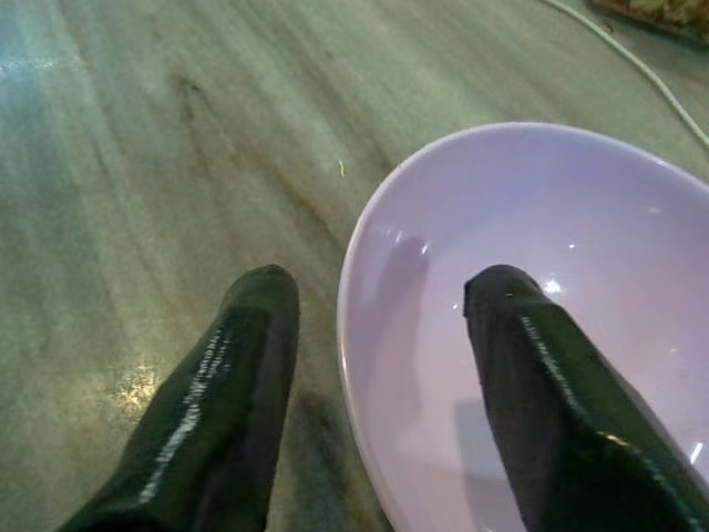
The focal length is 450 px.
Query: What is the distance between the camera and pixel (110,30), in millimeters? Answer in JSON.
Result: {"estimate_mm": 203}
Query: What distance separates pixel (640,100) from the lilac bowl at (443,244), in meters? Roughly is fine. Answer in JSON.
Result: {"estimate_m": 0.19}
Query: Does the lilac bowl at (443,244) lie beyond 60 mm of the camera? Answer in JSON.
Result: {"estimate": true}
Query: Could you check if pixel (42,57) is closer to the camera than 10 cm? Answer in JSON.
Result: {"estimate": false}
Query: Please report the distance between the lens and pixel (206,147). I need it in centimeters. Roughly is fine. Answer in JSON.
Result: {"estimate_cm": 18}
